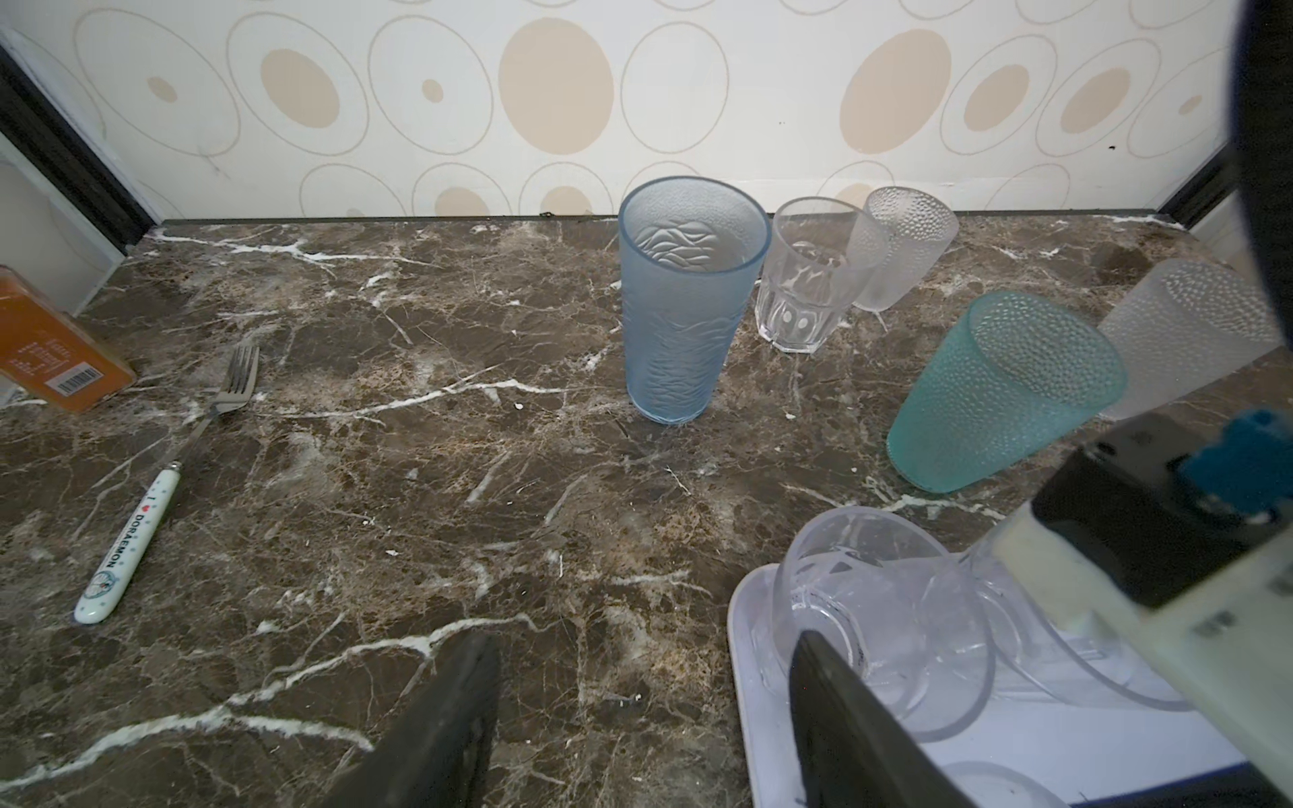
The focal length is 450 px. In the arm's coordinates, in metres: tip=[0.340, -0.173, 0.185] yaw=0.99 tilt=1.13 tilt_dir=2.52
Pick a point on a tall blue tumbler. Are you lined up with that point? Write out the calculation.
Tall blue tumbler: pixel (693, 228)
Spot straight below the gripper: (612, 734)
Error right in the image ≈ 0.040 m
Error up in the image ≈ 0.234 m
Image right, in the arm's axes = (cos(yaw), sin(yaw)) = (cos(0.99), sin(0.99)) = (0.549, 0.836)
Image up, in the arm's axes = (-sin(yaw), cos(yaw)) = (-0.836, 0.549)
Move = error right × image right + error up × image up = 0.040 × (0.549, 0.836) + 0.234 × (-0.836, 0.549) = (-0.174, 0.162) m
New position = tip + move = (0.340, -0.173) + (-0.174, 0.162) = (0.166, -0.011) m
Distance to move = √((-0.174)² + 0.162²) = 0.238 m
Lined up (within 0.02 m)? 0.238 ≥ 0.02, so no
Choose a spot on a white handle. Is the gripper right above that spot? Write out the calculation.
White handle: pixel (110, 582)
Spot straight below the gripper: (612, 734)
Error right in the image ≈ -0.280 m
Error up in the image ≈ 0.066 m
Image right, in the arm's axes = (cos(yaw), sin(yaw)) = (cos(0.99), sin(0.99)) = (0.549, 0.836)
Image up, in the arm's axes = (-sin(yaw), cos(yaw)) = (-0.836, 0.549)
Move = error right × image right + error up × image up = -0.280 × (0.549, 0.836) + 0.066 × (-0.836, 0.549) = (-0.209, -0.198) m
New position = tip + move = (0.340, -0.173) + (-0.209, -0.198) = (0.131, -0.371) m
Distance to move = √((-0.209)² + (-0.198)²) = 0.288 m
Lined up (within 0.02 m)? 0.288 ≥ 0.02, so no
